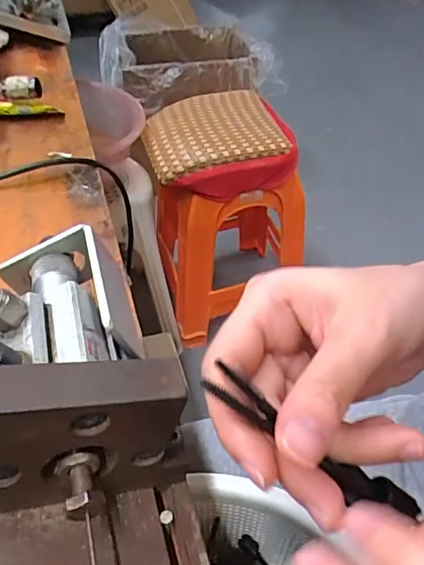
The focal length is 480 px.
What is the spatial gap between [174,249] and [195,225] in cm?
36.5

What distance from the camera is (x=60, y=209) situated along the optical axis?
0.42 m

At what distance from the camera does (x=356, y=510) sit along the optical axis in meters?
0.14

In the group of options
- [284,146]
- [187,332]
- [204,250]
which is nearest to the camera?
[284,146]

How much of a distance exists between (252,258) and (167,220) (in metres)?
0.32

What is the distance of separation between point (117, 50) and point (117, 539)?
1.68 metres

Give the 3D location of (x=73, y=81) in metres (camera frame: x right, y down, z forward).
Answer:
(-0.182, -0.264, 0.639)

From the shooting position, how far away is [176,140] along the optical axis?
96.6 centimetres

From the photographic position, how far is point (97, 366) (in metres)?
0.18

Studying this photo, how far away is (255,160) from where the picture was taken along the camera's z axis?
95.3 cm

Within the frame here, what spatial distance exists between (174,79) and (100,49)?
37.9 cm

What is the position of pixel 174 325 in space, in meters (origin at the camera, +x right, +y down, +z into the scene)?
(-0.097, 0.110, 1.242)

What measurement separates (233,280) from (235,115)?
604 millimetres

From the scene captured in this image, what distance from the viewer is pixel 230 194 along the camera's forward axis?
38.45 inches

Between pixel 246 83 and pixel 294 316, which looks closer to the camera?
pixel 294 316

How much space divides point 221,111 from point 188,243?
0.973ft

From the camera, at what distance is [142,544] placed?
0.20 metres

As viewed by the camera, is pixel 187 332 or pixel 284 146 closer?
pixel 284 146

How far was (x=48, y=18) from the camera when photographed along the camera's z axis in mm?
706

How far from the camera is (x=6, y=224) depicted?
0.41m

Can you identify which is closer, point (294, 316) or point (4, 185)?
point (294, 316)

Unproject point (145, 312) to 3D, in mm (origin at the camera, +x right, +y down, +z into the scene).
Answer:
(-202, 91, 1476)

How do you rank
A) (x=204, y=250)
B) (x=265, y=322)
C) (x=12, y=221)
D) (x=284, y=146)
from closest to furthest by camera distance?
(x=265, y=322) < (x=12, y=221) < (x=284, y=146) < (x=204, y=250)
